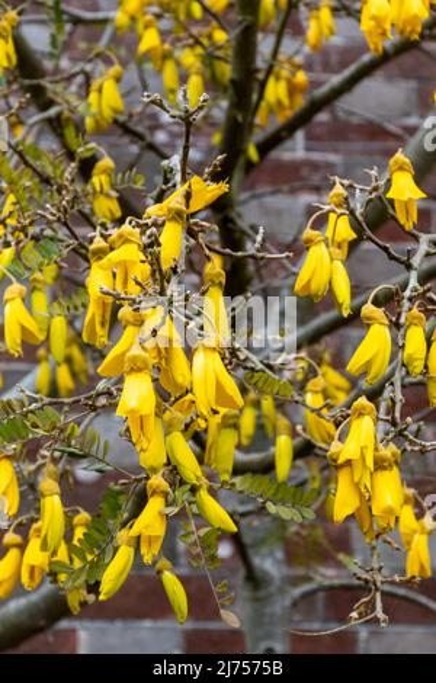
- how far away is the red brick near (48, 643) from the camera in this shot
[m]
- 3.765 metres.
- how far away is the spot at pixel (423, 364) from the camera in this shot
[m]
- 2.312 metres.
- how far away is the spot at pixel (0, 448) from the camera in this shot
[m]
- 2.386 metres.
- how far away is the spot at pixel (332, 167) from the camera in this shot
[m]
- 3.958 metres.
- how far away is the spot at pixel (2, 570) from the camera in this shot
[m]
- 2.642 metres.
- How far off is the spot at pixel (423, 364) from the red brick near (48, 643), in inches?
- 66.5 inches.
